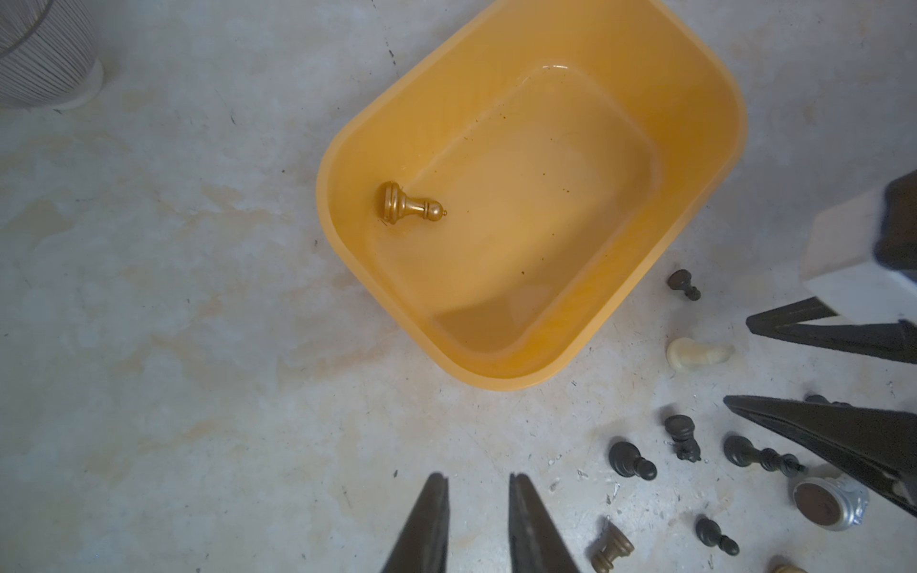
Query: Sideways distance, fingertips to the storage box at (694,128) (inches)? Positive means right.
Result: +6.2
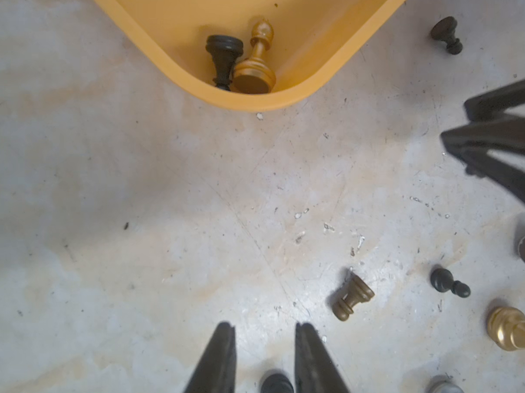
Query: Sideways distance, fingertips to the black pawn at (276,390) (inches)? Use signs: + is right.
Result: +0.5
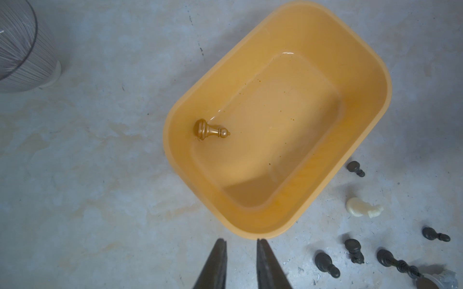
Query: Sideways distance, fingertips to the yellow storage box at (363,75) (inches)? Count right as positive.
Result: +6.2
